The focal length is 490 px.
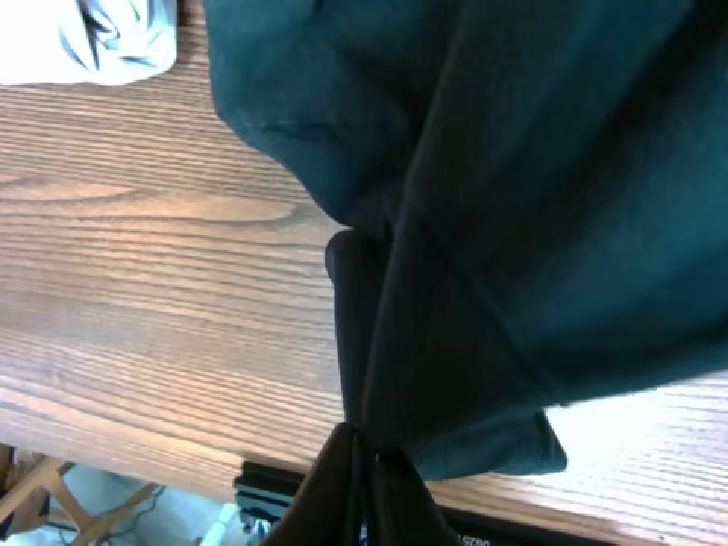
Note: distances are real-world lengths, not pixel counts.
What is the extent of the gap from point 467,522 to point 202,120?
0.287 m

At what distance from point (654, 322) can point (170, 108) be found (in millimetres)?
234

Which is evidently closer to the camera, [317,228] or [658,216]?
[658,216]

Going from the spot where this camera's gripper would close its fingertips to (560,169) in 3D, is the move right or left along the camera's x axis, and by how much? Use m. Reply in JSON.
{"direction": "right", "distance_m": 0.074}

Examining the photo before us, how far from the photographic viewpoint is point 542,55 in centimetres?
16.7

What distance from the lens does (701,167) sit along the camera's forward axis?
168 mm

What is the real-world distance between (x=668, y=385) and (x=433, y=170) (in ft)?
0.513

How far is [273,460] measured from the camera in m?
0.347

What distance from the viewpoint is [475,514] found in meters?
0.316

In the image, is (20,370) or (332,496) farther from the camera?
(20,370)

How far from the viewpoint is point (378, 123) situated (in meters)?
0.198

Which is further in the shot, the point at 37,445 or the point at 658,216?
the point at 37,445

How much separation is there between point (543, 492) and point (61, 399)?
0.355 metres

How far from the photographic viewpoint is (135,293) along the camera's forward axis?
29.9 cm

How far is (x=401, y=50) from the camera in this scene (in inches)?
7.23

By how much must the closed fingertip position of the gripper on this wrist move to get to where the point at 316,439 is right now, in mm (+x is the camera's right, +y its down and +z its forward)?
(-31, 75, 227)

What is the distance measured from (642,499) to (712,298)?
5.65 inches

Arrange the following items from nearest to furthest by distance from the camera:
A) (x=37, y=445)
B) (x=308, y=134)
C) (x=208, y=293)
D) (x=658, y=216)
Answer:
(x=658, y=216)
(x=308, y=134)
(x=208, y=293)
(x=37, y=445)

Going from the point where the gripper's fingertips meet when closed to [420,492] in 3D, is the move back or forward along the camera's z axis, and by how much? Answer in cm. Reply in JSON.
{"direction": "back", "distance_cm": 2.9}

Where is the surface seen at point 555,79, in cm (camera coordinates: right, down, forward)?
(6.7, -6.8, 17.1)

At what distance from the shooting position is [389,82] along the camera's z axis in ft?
0.626

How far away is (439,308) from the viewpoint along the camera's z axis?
199 millimetres

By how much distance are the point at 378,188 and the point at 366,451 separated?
0.143 meters

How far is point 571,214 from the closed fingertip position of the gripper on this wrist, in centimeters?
13.4

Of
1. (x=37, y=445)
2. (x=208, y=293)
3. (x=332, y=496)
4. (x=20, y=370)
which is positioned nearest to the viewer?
(x=332, y=496)

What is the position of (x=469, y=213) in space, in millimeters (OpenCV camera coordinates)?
(42, -24, 197)

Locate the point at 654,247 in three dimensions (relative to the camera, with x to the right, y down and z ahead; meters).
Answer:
(0.110, -0.009, 0.184)
